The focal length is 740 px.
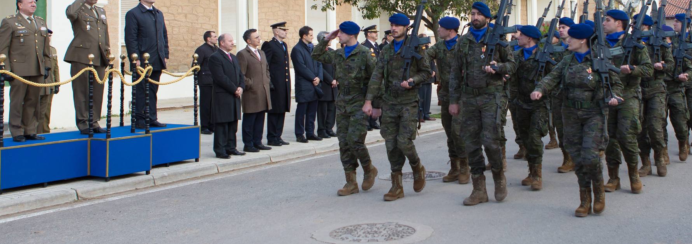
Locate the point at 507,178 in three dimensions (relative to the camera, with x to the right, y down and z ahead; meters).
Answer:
(1.90, 0.66, 8.59)

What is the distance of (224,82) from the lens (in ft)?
32.4

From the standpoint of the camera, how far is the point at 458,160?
27.7 ft

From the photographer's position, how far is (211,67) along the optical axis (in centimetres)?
994

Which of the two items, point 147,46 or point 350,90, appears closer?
point 350,90

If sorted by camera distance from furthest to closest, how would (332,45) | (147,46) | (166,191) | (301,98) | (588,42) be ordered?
(332,45), (301,98), (147,46), (166,191), (588,42)

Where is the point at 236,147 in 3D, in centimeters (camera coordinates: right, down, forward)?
(-163, 38, 1105)

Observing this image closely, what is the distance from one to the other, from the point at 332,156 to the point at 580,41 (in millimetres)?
4827

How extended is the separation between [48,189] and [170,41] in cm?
1218

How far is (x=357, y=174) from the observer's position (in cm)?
915

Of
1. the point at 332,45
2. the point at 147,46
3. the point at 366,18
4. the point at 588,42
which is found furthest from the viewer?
the point at 332,45

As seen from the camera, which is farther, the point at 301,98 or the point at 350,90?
the point at 301,98

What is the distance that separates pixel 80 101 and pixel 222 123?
6.04 feet

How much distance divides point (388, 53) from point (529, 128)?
2087 millimetres

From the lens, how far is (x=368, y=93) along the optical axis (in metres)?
7.15

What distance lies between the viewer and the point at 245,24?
61.0 feet

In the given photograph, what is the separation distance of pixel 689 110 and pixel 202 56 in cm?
750

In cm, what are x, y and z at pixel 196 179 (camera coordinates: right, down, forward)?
(-177, 69, 881)

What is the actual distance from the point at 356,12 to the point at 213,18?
5.39 m

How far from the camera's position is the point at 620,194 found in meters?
7.42

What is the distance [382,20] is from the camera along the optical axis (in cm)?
2713

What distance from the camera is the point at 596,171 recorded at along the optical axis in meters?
6.36

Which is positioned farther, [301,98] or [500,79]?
[301,98]
